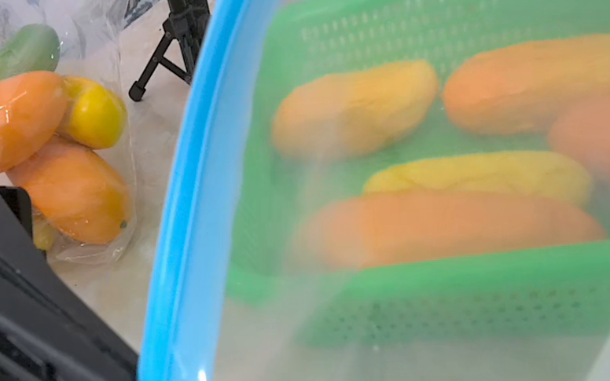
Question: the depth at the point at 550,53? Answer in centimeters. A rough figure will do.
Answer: The depth is 39 cm.

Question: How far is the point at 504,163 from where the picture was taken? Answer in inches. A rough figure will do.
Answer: It's about 13 in away.

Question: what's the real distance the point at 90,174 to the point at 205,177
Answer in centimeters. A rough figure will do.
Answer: Approximately 34 cm.

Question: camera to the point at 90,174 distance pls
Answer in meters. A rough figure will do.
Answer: Maybe 0.38 m.

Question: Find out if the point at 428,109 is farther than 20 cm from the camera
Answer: yes

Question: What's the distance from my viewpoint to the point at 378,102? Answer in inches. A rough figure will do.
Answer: About 16 in from the camera.

